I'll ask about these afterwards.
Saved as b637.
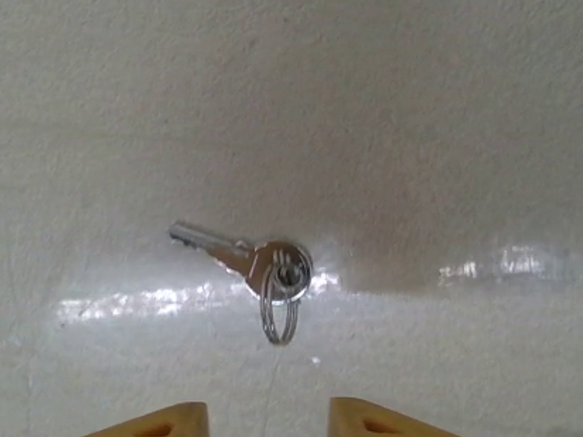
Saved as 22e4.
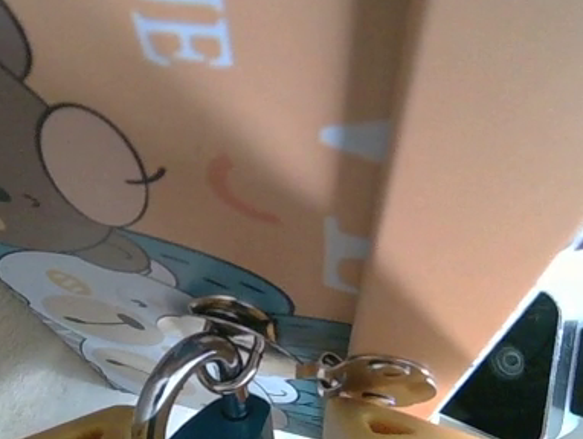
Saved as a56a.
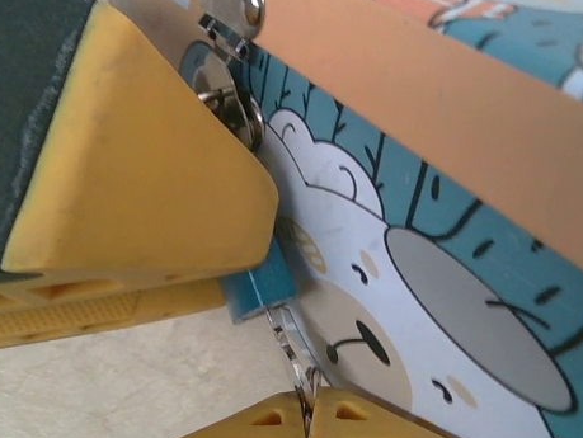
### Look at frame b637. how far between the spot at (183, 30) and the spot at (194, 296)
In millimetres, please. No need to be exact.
About 55 mm.

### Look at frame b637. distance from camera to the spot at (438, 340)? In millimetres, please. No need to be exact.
It's roughly 117 mm from the lens.

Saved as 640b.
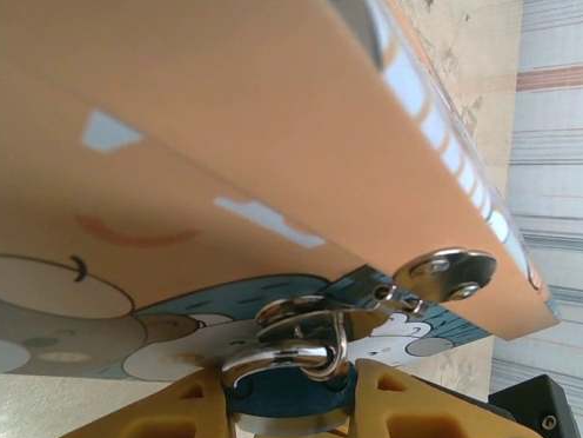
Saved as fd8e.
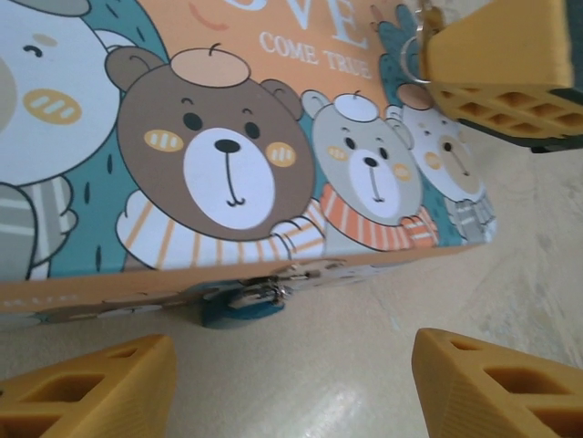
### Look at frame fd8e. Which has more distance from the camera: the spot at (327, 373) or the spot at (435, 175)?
The spot at (327, 373) lies farther out.

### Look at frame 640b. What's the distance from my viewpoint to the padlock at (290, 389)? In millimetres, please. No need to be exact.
Close to 80 mm.

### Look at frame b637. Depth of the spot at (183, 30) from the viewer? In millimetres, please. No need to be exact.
Depth: 98 mm.

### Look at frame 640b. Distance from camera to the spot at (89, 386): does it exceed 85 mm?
yep

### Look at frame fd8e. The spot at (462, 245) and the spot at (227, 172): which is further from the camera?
My answer is the spot at (462, 245).

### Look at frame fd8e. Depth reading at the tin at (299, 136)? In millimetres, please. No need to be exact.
It's about 100 mm away.

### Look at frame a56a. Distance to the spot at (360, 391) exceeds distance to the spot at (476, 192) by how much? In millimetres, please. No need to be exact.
by 34 mm

